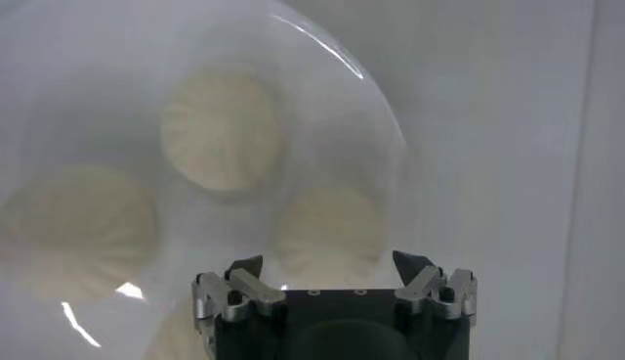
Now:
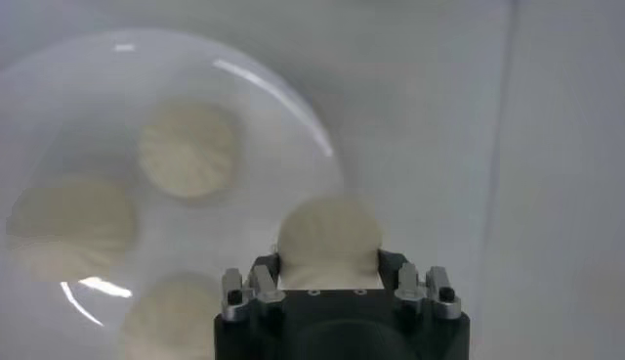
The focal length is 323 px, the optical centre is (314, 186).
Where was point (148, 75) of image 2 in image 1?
[172, 35]
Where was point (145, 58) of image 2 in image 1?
[168, 11]
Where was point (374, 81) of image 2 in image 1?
[442, 48]
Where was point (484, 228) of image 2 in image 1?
[572, 227]
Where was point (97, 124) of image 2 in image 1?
[107, 99]
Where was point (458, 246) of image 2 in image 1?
[542, 249]
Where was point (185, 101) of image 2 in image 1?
[217, 69]
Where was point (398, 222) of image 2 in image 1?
[473, 221]
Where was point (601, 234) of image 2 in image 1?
out of view
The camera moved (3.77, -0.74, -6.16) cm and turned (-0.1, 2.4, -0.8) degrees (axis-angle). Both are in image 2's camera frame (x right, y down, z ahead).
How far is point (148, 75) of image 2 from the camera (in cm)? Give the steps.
In image 1: (172, 35)
Lens distortion: small
With the camera's turn undone = (172, 35) rotated by (0.1, -2.4, 0.8) degrees = (158, 29)
Parallax in y = 29 - 75 = -46 px
Pixels from centre = 29 - 186 = -157 px
Depth = (focal length * move down - pixels from centre * move ahead) / parallax = (323 * (-0.74) - (-157) * (-6.16)) / (-46) = (-239.02 - 967.12) / (-46) = -1206.14 / (-46) = 26.2 cm
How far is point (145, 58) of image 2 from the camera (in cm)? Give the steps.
In image 1: (168, 11)
Lens distortion: small
With the camera's turn undone = (168, 11) rotated by (0.1, -2.4, 0.8) degrees = (154, 5)
Parallax in y = 5 - 58 = -53 px
Pixels from centre = 5 - 186 = -181 px
Depth = (focal length * move down - pixels from centre * move ahead) / parallax = (323 * (-0.74) - (-181) * (-6.16)) / (-53) = (-239.02 - 1114.96) / (-53) = -1353.98 / (-53) = 25.5 cm
